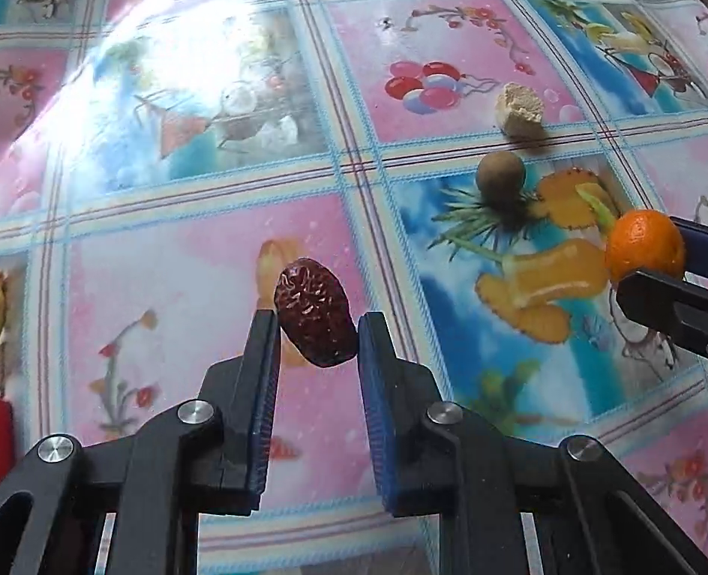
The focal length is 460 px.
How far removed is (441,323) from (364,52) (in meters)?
0.158

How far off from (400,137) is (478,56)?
0.279 feet

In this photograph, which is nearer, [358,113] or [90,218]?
[90,218]

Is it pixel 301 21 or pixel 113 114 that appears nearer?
pixel 113 114

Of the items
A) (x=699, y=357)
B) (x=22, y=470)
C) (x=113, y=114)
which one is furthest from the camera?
(x=113, y=114)

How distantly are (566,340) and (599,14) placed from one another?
0.889 ft

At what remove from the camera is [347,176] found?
7.98 inches

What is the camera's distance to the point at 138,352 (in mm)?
168

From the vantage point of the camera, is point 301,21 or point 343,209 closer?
point 343,209

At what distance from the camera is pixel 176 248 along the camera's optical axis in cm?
18.5

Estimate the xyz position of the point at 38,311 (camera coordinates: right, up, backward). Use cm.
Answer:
(-13.7, -1.6, -16.9)

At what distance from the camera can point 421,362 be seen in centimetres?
17.5

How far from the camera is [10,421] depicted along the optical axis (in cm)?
14.8

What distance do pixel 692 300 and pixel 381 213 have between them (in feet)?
0.428

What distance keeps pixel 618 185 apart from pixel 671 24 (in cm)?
23.4

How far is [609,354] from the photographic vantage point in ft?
0.590

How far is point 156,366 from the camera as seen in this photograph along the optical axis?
0.546ft

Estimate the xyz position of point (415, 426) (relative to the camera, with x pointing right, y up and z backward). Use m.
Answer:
(0.012, -0.027, -0.084)

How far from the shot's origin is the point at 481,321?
18.2 cm

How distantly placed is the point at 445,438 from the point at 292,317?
0.059 metres

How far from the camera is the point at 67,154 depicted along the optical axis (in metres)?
0.200

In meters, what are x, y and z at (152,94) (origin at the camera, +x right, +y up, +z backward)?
(-0.109, 0.103, -0.217)

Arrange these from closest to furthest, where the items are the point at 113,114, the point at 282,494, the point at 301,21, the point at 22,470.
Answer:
the point at 22,470 < the point at 282,494 < the point at 113,114 < the point at 301,21
